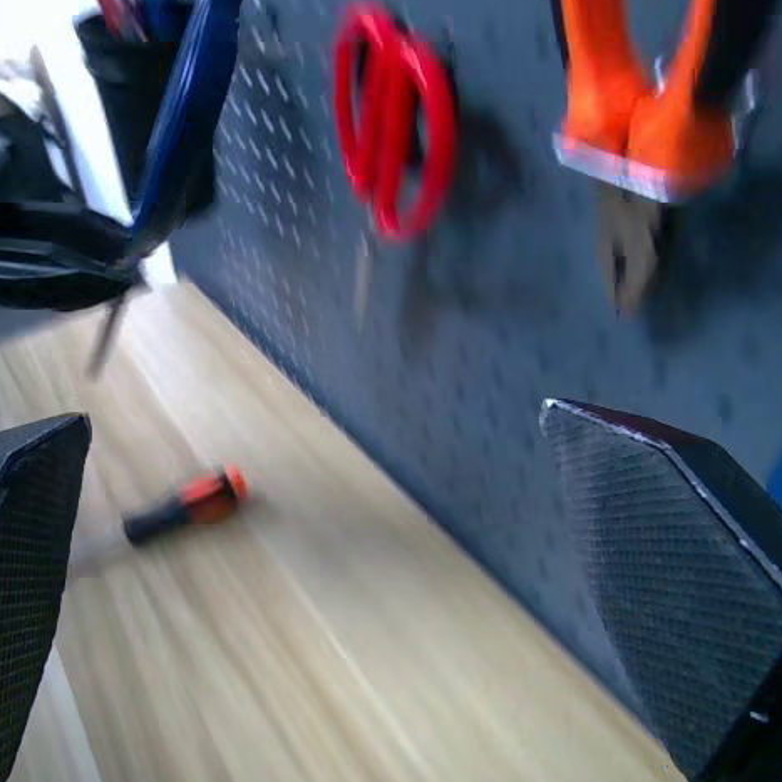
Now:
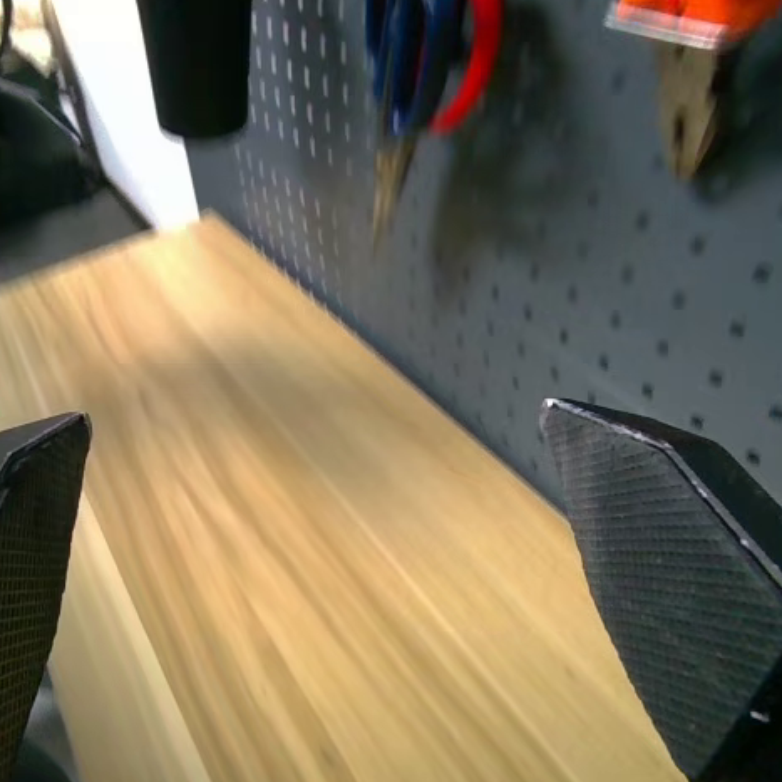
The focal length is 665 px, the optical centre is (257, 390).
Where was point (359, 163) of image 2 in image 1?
[325, 245]
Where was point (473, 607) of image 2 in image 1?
[434, 724]
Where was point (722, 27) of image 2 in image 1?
[665, 173]
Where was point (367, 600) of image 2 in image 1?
[325, 714]
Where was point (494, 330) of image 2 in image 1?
[460, 423]
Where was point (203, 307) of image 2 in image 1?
[170, 379]
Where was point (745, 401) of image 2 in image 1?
hidden
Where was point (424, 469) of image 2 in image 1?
[389, 565]
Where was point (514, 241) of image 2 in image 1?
[477, 340]
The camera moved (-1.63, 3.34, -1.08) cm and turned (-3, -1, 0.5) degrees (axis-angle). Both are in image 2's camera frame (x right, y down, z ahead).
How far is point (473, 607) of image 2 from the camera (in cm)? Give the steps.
Match in image 1: (434, 724)
Lens distortion: small
With the camera's turn undone = (434, 724) rotated by (3, 1, -0.5) degrees = (445, 681)
Disparity in y = 681 - 607 = 74 px
Pixels from centre = 681 - 390 = 291 px
Depth = (focal length * move down - pixels from centre * move ahead) / disparity = (665 * 3.34 - 291 * (-1.08)) / 74 = (2221.1 - (-314.28)) / 74 = 2535.38 / 74 = 34.3 cm
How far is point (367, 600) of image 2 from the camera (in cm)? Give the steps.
Match in image 1: (325, 714)
Lens distortion: small
With the camera's turn undone = (325, 714) rotated by (3, 1, -0.5) degrees = (338, 672)
Disparity in y = 672 - 600 = 72 px
Pixels from centre = 672 - 390 = 282 px
Depth = (focal length * move down - pixels from centre * move ahead) / disparity = (665 * 3.34 - 282 * (-1.08)) / 72 = (2221.1 - (-304.56)) / 72 = 2525.66 / 72 = 35.1 cm
